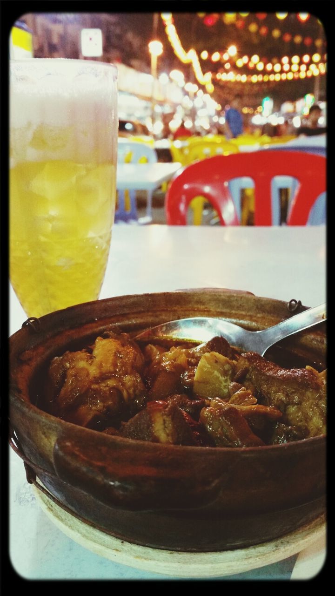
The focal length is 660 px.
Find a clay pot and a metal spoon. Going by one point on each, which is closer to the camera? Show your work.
Clay pot: pixel (158, 470), depth ≈ 30.8 cm
Metal spoon: pixel (235, 331), depth ≈ 46.7 cm
Depths: 30.8 < 46.7
Answer: clay pot
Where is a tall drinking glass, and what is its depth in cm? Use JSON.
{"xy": [61, 180], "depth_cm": 49.4}
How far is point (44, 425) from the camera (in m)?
0.33
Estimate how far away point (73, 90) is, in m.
0.48
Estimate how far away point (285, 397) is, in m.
0.39
